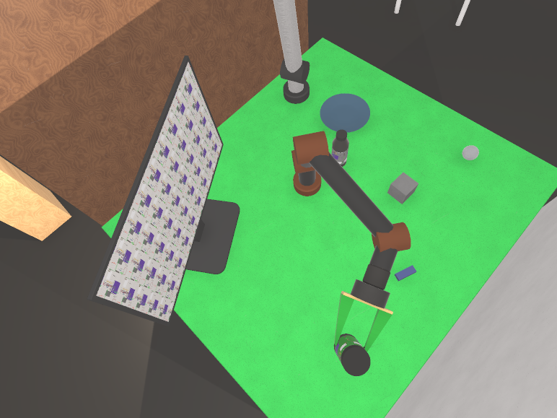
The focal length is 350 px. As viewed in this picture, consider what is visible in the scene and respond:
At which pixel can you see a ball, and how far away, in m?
(470, 152), 1.016 m

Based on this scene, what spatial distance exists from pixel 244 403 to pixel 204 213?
2.795 feet

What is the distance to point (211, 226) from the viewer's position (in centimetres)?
102.6

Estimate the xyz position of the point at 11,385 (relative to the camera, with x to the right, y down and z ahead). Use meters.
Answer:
(-1.161, 0.767, 1.524)

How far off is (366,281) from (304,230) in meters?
0.27

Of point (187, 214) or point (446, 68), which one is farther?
point (446, 68)

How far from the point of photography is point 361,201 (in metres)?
0.77

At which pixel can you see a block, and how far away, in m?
(405, 273), 0.915 m

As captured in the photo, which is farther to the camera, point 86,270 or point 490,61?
point 490,61

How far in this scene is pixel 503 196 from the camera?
0.99 m

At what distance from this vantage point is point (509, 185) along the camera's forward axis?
3.291 feet

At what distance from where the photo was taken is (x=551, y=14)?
84.31 inches

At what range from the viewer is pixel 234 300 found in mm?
938

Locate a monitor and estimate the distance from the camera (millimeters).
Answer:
[169,211], 782 millimeters

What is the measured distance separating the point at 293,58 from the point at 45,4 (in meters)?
0.61

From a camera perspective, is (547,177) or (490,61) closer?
(547,177)

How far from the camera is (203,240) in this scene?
1010 millimetres

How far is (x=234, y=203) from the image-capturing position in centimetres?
105.0

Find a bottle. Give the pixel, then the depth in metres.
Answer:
(340, 147), 0.991 metres

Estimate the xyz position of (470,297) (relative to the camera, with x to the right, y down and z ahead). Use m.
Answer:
(0.480, 0.220, 0.887)

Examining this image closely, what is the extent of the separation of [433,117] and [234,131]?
2.101 ft
